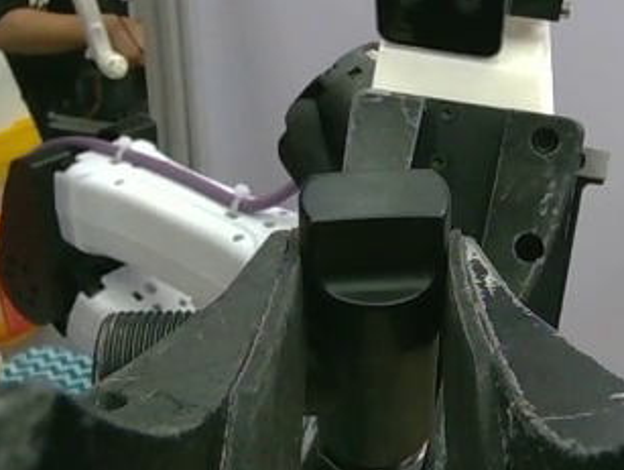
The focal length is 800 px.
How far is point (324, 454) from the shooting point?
156mm

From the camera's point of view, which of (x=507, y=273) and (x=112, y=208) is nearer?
(x=507, y=273)

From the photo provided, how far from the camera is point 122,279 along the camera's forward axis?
51.2 cm

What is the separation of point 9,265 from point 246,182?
0.28 m

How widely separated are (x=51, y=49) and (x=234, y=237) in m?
1.33

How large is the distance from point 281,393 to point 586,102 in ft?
1.89

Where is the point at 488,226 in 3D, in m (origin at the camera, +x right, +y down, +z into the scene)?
(0.048, -0.002, 0.213)

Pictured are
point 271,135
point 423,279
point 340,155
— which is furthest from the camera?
point 271,135

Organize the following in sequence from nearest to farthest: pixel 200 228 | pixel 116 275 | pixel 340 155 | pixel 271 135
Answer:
pixel 340 155 → pixel 200 228 → pixel 116 275 → pixel 271 135

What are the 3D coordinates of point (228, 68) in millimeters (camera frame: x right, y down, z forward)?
(-75, -152, 724)

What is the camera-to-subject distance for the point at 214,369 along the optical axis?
8.8cm

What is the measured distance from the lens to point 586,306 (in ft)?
2.26

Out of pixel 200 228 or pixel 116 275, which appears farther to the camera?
pixel 116 275

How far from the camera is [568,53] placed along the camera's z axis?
60.2 centimetres

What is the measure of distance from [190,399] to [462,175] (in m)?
0.17

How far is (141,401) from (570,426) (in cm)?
3.9

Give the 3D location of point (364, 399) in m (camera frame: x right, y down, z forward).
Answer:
(0.009, 0.028, 0.139)

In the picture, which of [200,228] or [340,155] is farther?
[200,228]

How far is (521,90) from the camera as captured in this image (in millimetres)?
244

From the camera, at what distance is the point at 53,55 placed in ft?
5.32

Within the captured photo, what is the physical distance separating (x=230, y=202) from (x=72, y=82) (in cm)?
126.7

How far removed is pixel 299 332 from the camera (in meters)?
0.12

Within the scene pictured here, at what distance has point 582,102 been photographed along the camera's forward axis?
61.5 centimetres
